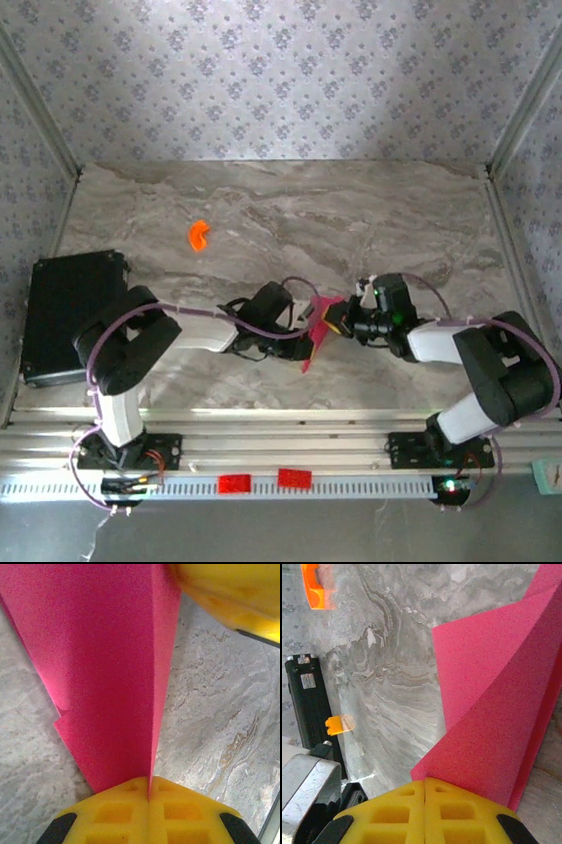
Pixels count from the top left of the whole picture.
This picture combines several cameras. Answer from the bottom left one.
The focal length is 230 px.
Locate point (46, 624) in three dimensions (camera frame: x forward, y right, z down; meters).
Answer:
(0.065, -0.027, -0.022)

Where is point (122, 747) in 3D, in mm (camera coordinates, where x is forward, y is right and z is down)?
(83, -6, 15)

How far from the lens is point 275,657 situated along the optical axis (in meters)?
0.17

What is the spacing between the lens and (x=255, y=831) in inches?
6.55

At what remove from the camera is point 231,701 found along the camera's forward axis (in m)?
0.14

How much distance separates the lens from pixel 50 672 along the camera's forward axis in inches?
2.70

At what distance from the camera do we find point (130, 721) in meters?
0.08

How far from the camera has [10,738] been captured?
0.211 ft

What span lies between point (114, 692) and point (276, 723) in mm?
160

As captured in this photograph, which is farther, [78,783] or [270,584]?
[78,783]

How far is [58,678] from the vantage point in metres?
0.07

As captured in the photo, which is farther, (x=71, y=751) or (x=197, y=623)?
(x=197, y=623)

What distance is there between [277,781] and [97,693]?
0.19m

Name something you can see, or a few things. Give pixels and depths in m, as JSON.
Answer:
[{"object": "pink sheet", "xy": [105, 680], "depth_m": 0.075}]

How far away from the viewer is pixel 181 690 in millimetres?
108

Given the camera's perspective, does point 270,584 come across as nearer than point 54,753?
Yes

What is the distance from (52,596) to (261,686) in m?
0.15
